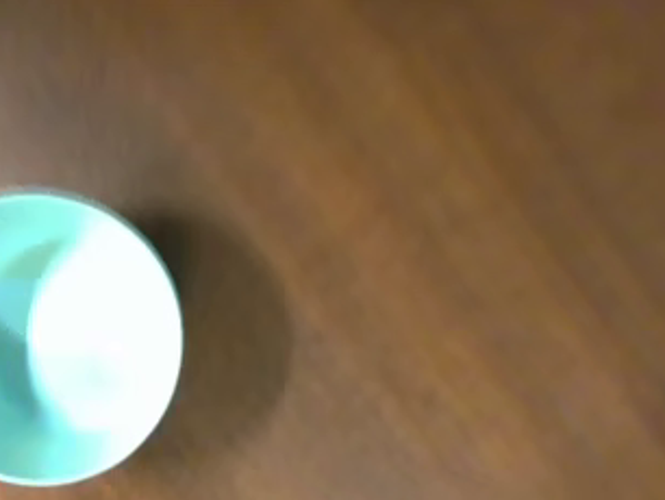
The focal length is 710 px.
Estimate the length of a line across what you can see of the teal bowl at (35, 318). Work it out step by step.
True size: about 12.1 cm
Edges: (35, 194), (35, 483)
Size in the image = 483 - 194 = 289 px
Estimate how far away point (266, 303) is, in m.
0.332
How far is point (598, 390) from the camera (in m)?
0.330
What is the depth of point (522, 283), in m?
0.328
